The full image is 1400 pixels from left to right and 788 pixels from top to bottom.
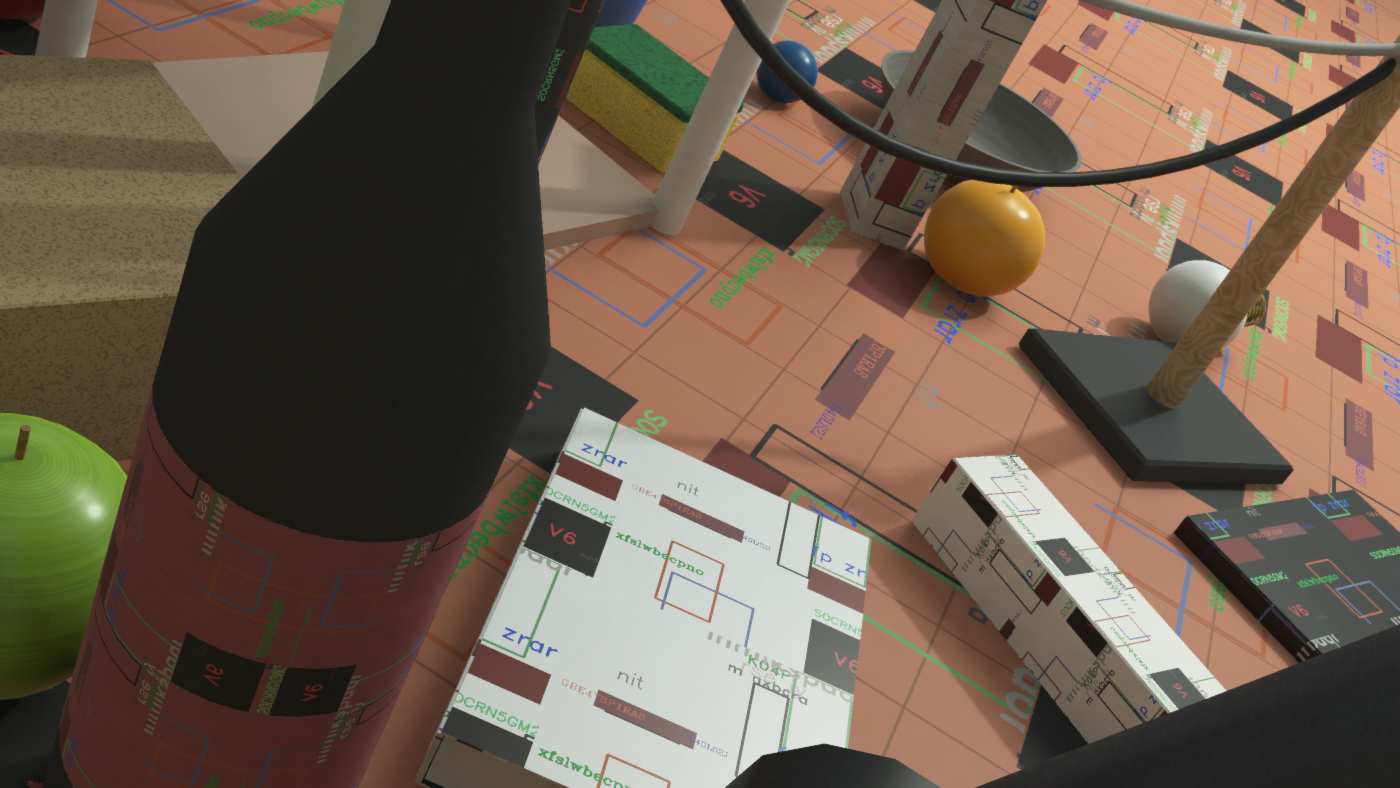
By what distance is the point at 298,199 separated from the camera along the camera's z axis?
0.941ft

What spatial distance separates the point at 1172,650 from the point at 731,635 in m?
0.196

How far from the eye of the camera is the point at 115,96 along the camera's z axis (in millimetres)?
557

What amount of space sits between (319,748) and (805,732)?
0.666ft

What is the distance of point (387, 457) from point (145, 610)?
0.074 m

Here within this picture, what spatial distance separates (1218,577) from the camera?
75.6cm

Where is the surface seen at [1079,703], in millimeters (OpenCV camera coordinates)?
(151, 123, 613)

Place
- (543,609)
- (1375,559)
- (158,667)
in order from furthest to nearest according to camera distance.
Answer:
(1375,559) > (543,609) > (158,667)

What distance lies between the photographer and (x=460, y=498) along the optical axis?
321 millimetres

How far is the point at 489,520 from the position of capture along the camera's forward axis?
56.9 centimetres

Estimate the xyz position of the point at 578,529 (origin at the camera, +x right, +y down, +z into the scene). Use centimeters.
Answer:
(-4.3, 4.8, 54.7)

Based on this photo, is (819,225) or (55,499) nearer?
(55,499)

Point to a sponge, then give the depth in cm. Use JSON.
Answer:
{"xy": [638, 92], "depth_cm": 85.1}

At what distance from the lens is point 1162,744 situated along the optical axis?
0.278m

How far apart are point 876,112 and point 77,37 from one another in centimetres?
57.5

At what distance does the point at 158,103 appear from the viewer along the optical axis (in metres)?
0.565

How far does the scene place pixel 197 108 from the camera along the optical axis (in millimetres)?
691

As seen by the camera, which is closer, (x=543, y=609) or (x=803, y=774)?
(x=803, y=774)
